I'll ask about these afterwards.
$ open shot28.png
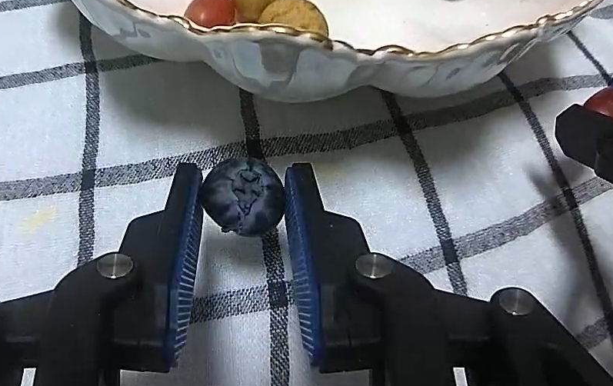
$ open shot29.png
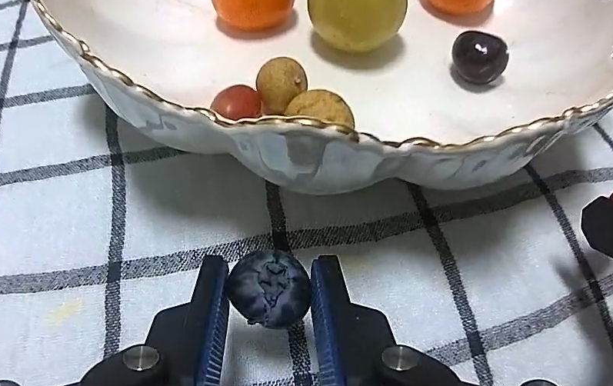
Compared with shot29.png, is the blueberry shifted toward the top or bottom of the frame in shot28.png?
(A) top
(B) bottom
A
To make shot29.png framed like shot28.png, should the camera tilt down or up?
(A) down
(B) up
A
